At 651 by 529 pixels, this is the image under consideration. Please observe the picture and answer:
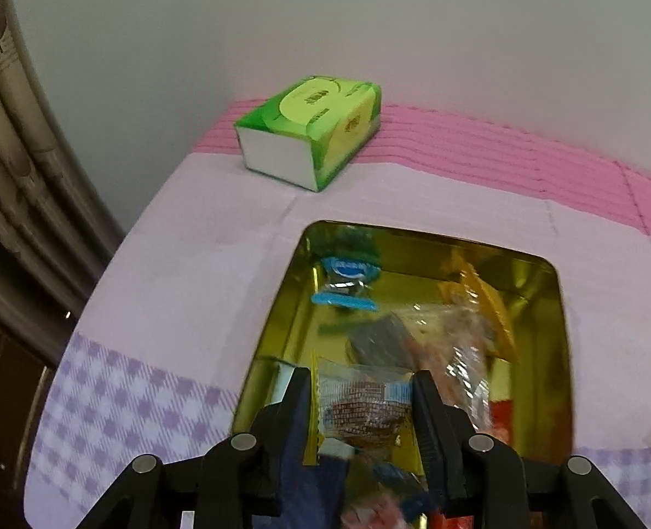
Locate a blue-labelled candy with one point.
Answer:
(349, 270)

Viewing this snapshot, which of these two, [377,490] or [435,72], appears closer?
[377,490]

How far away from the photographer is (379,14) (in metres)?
0.323

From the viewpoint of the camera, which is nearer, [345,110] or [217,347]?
[217,347]

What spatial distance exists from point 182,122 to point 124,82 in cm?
15.1

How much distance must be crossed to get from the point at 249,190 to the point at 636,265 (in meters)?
0.416

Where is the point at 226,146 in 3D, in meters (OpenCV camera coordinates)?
(-0.124, -0.147, 0.391)

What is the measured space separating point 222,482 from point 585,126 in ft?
1.719

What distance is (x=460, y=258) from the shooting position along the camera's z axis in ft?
0.729

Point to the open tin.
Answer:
[559,335]

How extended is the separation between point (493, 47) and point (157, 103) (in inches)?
21.09

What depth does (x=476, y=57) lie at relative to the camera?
0.330 m

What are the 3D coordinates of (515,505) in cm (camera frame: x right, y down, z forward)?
(3.7, 4.9, 4.7)

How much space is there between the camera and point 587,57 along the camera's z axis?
261 mm

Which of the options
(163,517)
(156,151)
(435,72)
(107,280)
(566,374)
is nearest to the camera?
(163,517)

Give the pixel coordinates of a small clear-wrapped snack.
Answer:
(362, 410)

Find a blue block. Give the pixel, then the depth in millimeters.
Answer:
(304,500), 153 millimeters

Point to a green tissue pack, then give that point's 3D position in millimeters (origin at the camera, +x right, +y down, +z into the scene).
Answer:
[313, 131], at (-12, -117, 281)

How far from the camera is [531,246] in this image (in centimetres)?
26.5

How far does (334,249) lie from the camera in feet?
0.805

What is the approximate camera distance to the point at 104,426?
0.197 metres

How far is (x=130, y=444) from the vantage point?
0.190m
